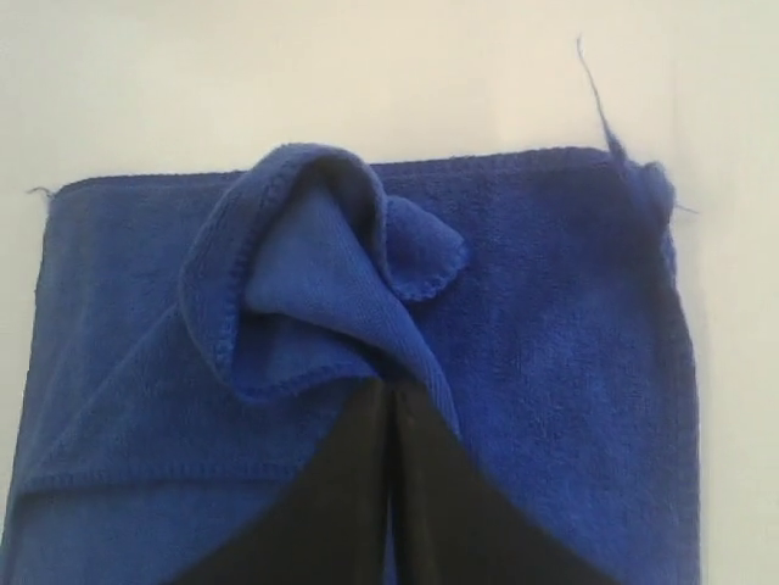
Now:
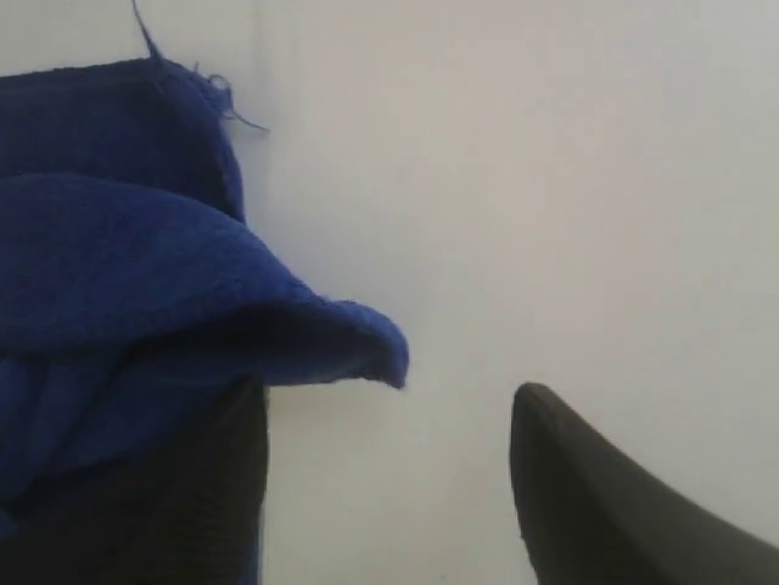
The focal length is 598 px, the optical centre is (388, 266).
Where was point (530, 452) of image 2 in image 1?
on the gripper
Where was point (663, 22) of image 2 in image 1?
out of view
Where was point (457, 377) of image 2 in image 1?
out of view
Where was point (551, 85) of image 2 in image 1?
out of view
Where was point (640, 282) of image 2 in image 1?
out of view
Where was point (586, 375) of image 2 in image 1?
out of view
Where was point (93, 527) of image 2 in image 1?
on the gripper
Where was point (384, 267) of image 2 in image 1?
out of view
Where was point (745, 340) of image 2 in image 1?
out of view
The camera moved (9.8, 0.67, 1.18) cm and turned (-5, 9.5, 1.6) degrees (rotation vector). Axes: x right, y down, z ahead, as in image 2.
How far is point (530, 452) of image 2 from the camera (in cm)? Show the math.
Match in image 1: it moves with the camera, so can't triangulate
Estimated depth ≈ 10.4 cm
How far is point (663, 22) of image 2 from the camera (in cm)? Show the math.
Match in image 1: out of view, so can't triangulate
Estimated depth ≈ 15.8 cm
